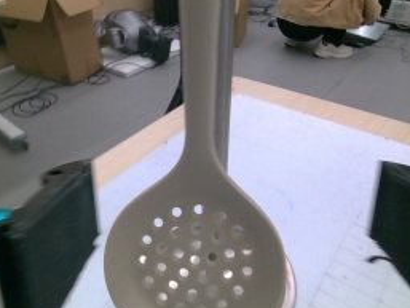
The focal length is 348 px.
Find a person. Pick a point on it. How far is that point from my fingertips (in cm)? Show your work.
Where the fingertips would meet: pixel (228, 185), depth: about 11.4 cm
Person: pixel (327, 8), depth: about 219.1 cm
Ahead = object depth - fingertip depth = 219.1 - 11.4 = 207.7 cm
Right of the fingertips: about 80.5 cm
Down from the fingertips: about -98.6 cm
Total distance = sqrt(ahead^2 + right^2 + down^2) = sqrt(207.7^2 + 80.5^2 + (-98.6)^2) = 243.6 cm
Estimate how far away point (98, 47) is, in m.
2.192
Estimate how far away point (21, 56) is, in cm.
217.5
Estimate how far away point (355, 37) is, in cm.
266.1
